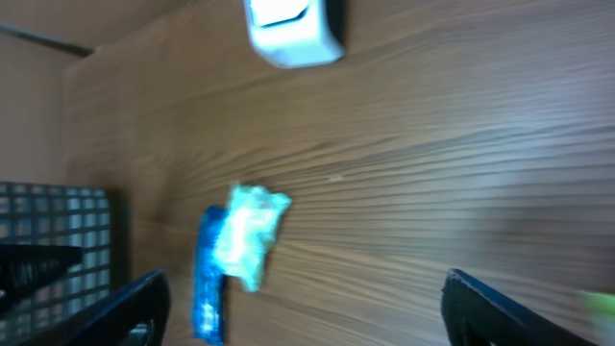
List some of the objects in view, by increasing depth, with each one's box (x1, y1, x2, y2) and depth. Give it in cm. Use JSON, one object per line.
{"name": "black plastic part", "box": [0, 244, 83, 316], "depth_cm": 28.0}
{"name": "white plastic container", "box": [244, 0, 345, 68], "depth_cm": 31.7}
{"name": "light blue plastic wrapper", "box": [213, 185, 291, 292], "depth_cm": 37.8}
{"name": "blue packet", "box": [192, 207, 227, 345], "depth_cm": 43.5}
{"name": "gray plastic basket", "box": [0, 182, 128, 345], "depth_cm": 53.4}

